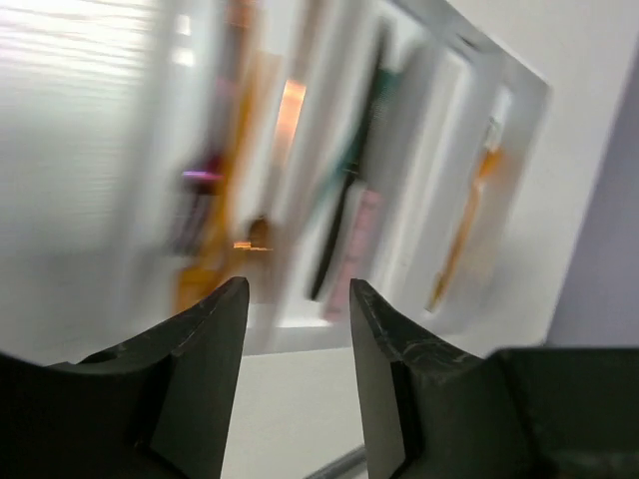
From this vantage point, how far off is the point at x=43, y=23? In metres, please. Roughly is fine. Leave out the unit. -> 0.17
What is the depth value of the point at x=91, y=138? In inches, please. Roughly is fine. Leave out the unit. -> 8
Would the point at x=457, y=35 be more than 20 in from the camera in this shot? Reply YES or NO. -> NO.
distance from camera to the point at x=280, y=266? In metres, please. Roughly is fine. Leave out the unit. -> 0.29
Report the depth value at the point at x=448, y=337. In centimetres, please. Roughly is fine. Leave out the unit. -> 49
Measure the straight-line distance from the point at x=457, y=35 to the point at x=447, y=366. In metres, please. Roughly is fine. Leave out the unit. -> 0.32
